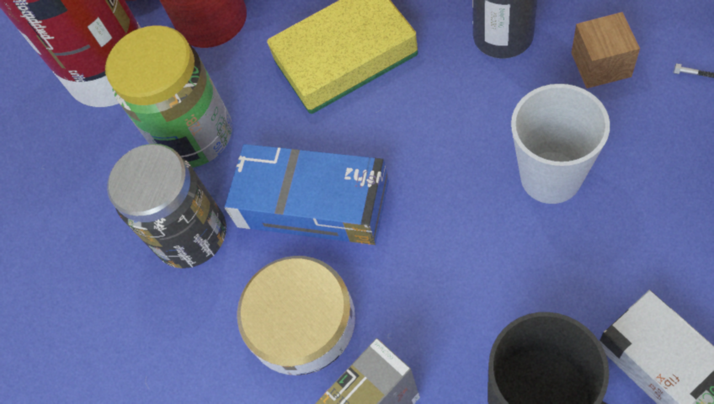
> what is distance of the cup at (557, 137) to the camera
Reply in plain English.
Approximately 0.621 meters.
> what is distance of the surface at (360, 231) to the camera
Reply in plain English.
Approximately 0.607 meters.
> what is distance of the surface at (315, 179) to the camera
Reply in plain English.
Approximately 0.616 meters.
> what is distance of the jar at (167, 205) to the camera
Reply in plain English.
Approximately 0.553 meters.
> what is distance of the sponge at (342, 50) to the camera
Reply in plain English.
Approximately 0.678 meters.
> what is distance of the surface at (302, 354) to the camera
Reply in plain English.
Approximately 0.559 meters.
